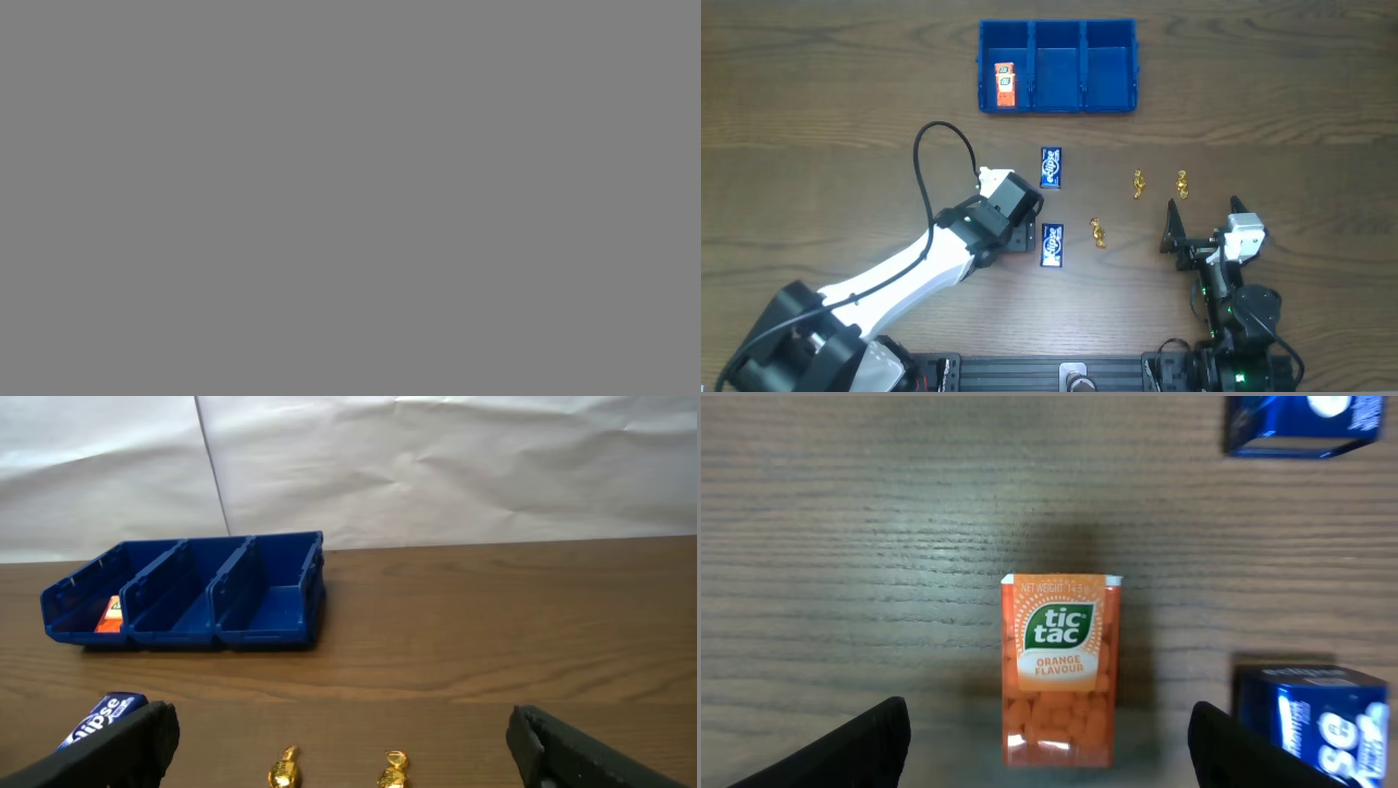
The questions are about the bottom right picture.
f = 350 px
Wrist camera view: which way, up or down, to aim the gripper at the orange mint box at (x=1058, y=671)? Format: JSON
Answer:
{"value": "up"}
